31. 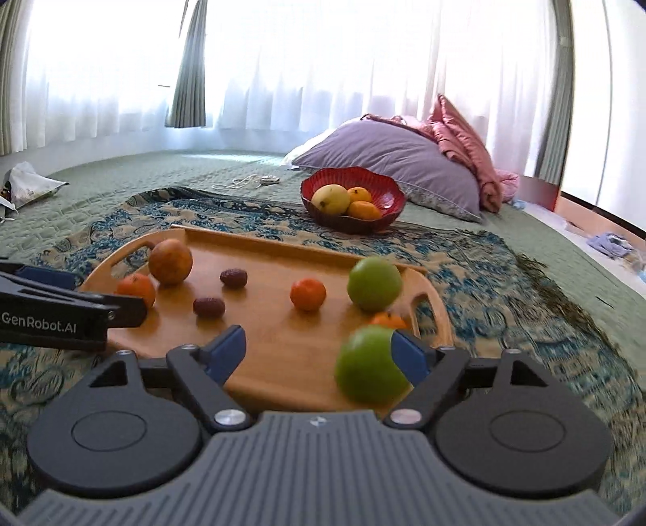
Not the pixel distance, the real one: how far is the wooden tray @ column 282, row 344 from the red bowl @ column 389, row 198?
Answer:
0.457 metres
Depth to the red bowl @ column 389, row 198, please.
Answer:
0.623 metres
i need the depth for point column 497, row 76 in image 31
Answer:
1.248 metres
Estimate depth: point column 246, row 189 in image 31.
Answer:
0.805 metres
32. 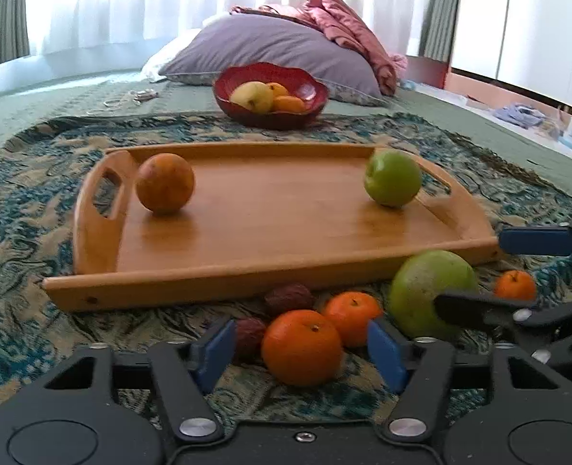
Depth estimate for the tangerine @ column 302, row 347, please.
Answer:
0.165 metres
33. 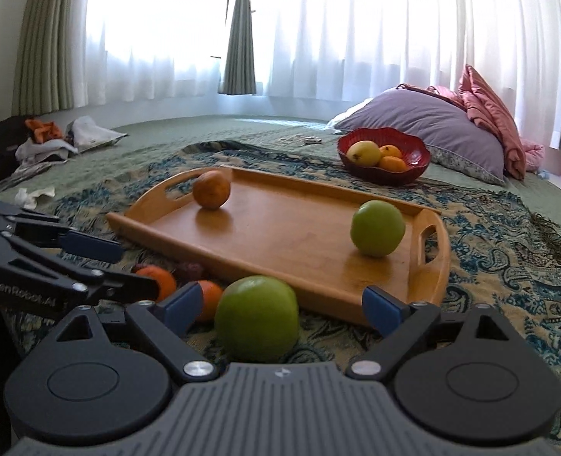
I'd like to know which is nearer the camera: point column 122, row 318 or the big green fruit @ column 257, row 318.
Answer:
Point column 122, row 318
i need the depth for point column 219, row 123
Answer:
1.379 metres
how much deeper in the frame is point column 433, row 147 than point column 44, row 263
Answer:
0.709 metres
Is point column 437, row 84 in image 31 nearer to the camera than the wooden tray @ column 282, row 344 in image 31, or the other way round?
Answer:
The wooden tray @ column 282, row 344 in image 31
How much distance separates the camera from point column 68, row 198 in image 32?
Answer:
0.311 metres
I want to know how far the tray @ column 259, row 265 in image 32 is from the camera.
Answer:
0.218 metres
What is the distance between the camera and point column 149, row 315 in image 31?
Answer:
0.259 metres
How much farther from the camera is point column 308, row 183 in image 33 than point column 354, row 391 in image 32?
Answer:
0.278 metres
